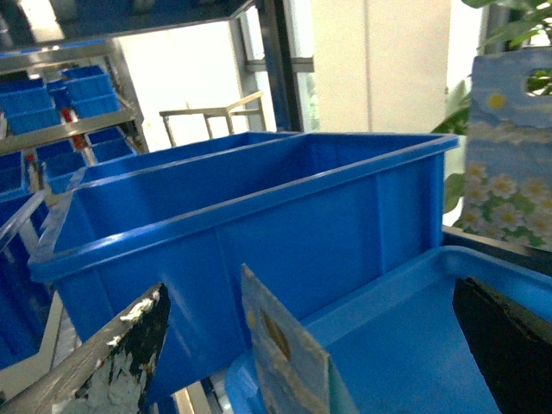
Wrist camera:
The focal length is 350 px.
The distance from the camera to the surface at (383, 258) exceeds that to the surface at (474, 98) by 11.3 centimetres.
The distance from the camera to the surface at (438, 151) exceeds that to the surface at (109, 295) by 15.0 centimetres.
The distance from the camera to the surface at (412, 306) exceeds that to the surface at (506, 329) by 34.1 centimetres.
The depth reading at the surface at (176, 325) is 32.9 centimetres.
